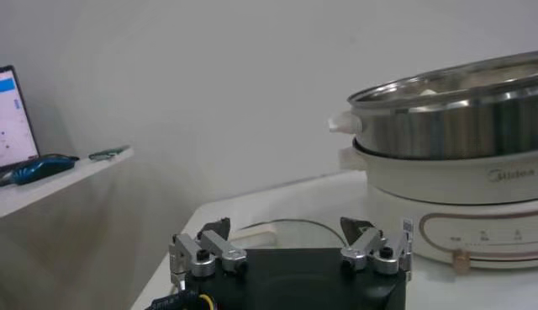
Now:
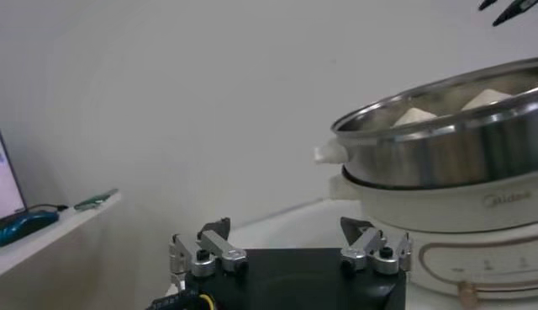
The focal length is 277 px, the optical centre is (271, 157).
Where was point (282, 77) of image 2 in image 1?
[300, 50]
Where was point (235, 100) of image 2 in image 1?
[251, 69]
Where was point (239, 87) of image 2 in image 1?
[256, 56]
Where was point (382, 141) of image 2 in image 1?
[396, 113]
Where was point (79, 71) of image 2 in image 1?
[98, 24]
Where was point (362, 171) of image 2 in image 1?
[374, 141]
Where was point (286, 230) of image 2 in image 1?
[289, 200]
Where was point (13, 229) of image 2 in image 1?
[32, 170]
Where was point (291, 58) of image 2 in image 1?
[311, 32]
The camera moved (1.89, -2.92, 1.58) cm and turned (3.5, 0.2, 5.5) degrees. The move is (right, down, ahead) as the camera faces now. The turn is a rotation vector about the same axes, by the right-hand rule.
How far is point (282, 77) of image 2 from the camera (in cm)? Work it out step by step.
Same point in image 1: (300, 50)
Lens distortion: small
With the camera's turn undone = (300, 50) rotated by (-3.5, -0.2, -5.5) degrees = (289, 67)
Shift in y = 67 - 77 = -10 px
Pixels from centre = 67 - 157 = -90 px
Depth = (focal length * move down - pixels from centre * move ahead) / shift = (277 * (-2.92) - (-90) * 1.58) / (-10) = (-808.84 - (-142.2)) / (-10) = -666.64 / (-10) = 66.7 cm
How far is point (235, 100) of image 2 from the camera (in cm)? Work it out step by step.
Same point in image 1: (251, 69)
Lens distortion: small
With the camera's turn undone = (251, 69) rotated by (-3.5, -0.2, -5.5) degrees = (243, 90)
Shift in y = 90 - 100 = -10 px
Pixels from centre = 90 - 157 = -67 px
Depth = (focal length * move down - pixels from centre * move ahead) / shift = (277 * (-2.92) - (-67) * 1.58) / (-10) = (-808.84 - (-105.86)) / (-10) = -702.98 / (-10) = 70.3 cm
